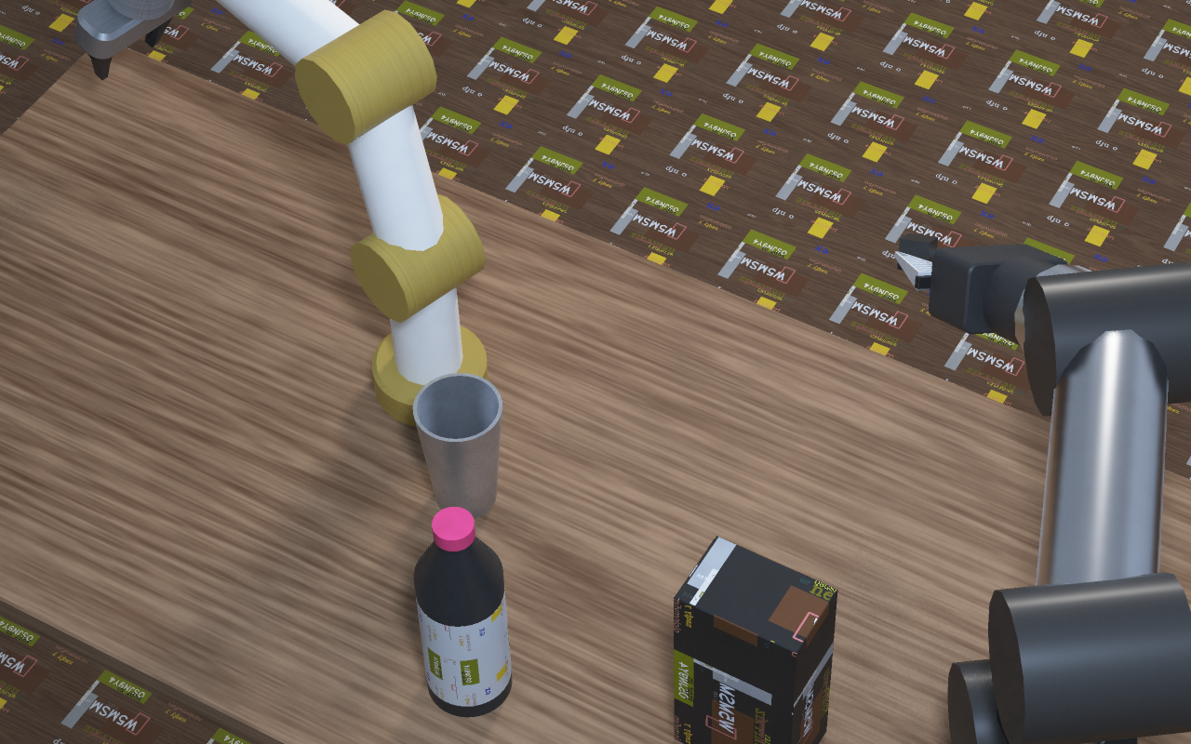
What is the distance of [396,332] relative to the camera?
212.8cm

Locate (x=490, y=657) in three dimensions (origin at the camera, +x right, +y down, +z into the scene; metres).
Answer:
(-0.077, 0.211, 1.944)

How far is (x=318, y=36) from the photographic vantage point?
1.982 m

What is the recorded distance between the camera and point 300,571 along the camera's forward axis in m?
2.084

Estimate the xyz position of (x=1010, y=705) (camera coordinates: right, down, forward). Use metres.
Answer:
(0.256, 0.205, 1.622)

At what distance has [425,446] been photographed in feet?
6.725

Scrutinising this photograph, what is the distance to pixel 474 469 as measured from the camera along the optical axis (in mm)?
2057

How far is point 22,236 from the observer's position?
233.0cm

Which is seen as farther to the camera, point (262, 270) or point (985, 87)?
point (985, 87)

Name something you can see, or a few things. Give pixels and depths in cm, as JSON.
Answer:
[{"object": "box", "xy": [751, 651], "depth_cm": 183.2}, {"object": "bottle", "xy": [462, 618], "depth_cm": 189.4}]

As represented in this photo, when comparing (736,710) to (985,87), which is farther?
(985,87)

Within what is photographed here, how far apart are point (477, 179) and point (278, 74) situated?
0.370 metres

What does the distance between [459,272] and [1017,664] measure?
65.3cm

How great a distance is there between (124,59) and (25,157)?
0.148m

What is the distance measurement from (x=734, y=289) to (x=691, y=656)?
1696 mm

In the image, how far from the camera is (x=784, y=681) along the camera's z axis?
1836mm

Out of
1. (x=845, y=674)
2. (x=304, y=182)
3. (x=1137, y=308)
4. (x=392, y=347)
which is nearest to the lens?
(x=1137, y=308)

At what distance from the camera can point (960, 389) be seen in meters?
2.190
